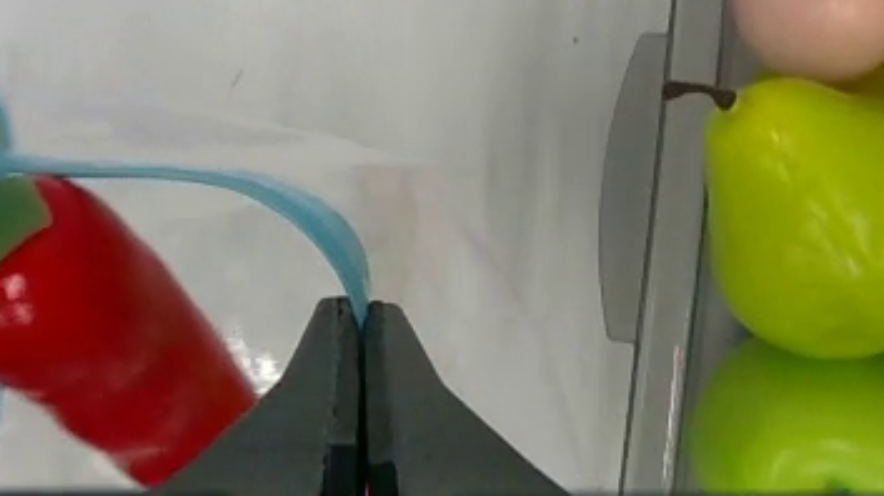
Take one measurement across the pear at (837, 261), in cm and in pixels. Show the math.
Actual span ≈ 7.3 cm
Endpoints: (829, 88), (842, 356)
Apparent span = √((842 − 829)² + (356 − 88)²) = 268 px
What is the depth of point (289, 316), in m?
0.40
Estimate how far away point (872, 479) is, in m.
0.27
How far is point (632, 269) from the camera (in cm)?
27.9
